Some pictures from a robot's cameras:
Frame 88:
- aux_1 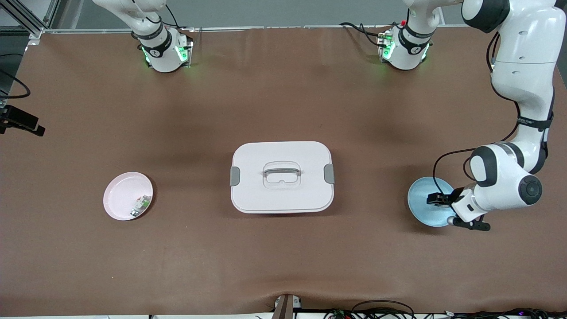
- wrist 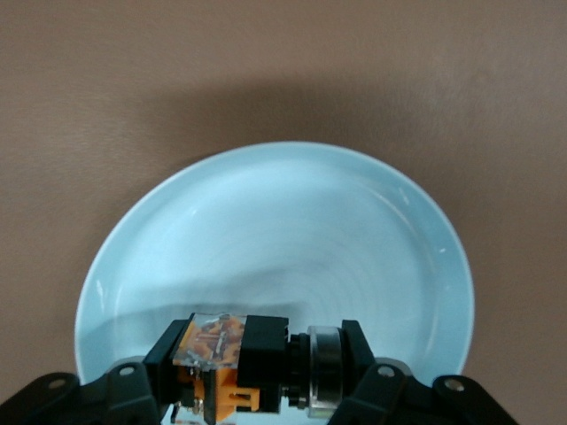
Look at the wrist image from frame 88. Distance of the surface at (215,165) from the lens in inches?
Its depth is about 5.5 inches.
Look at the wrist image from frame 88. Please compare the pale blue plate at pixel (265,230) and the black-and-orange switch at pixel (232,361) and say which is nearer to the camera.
Looks like the black-and-orange switch.
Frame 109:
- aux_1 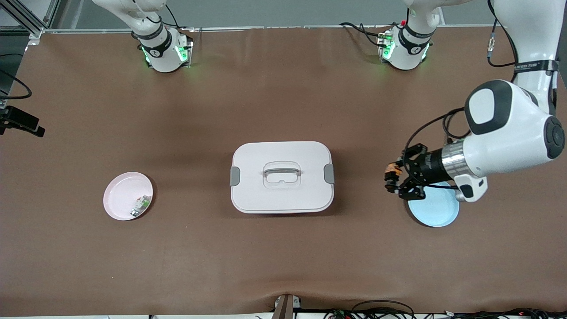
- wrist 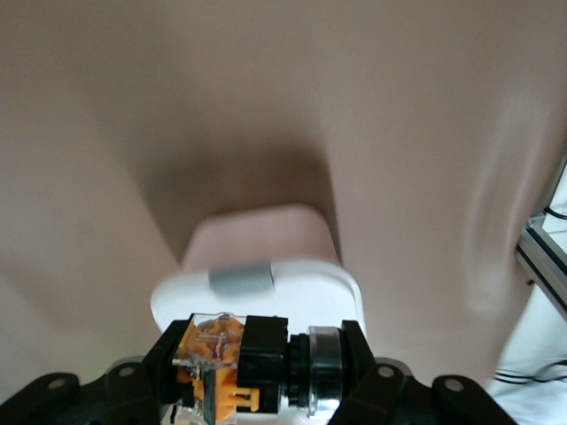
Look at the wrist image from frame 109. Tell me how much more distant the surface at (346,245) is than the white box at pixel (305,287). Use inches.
About 6.8 inches further away.
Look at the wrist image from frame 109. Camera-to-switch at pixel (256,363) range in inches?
Maybe 4.8 inches.
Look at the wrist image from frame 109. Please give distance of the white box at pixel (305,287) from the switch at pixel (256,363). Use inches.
My estimate is 9.1 inches.
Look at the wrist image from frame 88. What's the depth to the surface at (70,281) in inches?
It's roughly 6.2 inches from the lens.
